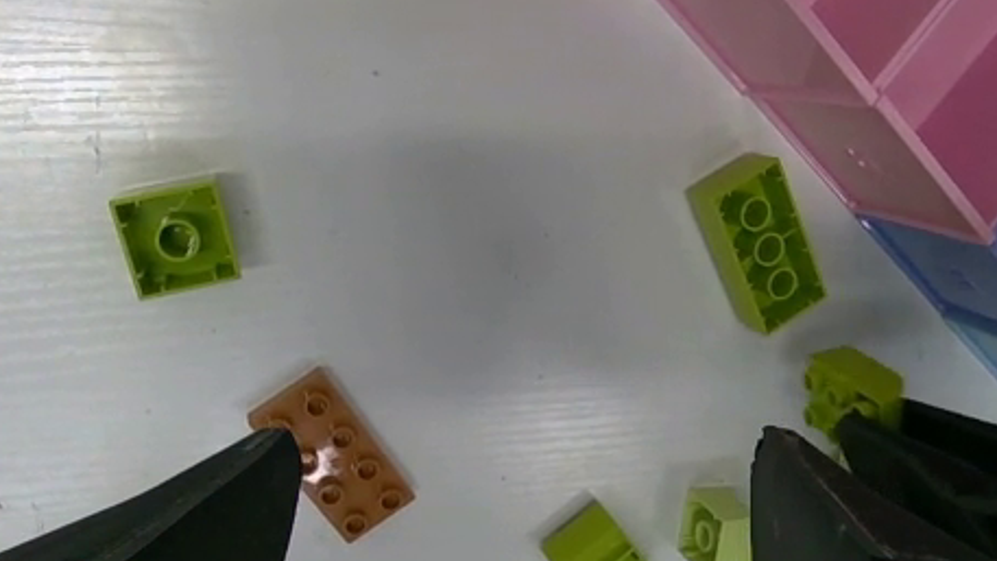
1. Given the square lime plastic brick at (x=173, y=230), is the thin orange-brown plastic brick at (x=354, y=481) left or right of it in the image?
right
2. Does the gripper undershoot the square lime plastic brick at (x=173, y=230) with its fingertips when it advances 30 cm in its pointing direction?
no
